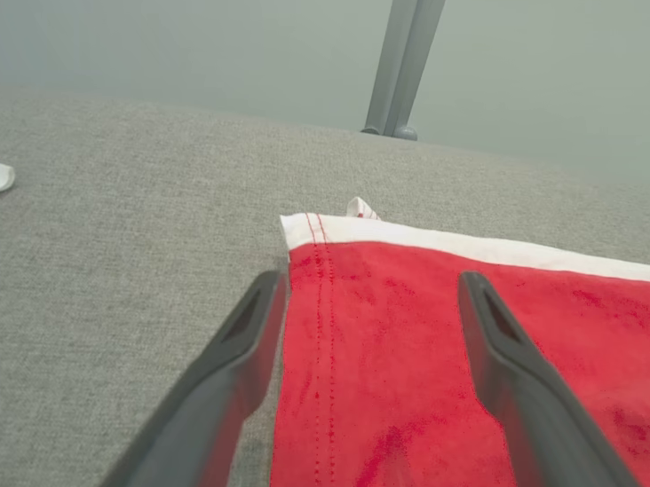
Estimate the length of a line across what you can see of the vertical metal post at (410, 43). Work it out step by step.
True size: about 6.7 cm
Edges: (384, 38), (429, 48)
Size in the image = sqrt((429 - 384)^2 + (48 - 38)^2) = 46 px
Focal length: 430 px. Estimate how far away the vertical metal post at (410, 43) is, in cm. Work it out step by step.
Depth = focal length * true size / size in the image = 430 * 6.7 / 46 = 62.6 cm
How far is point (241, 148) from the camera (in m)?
0.291
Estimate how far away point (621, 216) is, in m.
0.337
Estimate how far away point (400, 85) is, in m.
0.642
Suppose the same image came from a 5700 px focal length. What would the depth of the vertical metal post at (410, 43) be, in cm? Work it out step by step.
Depth = focal length * true size / size in the image = 5700 * 6.7 / 46 = 830.2 cm
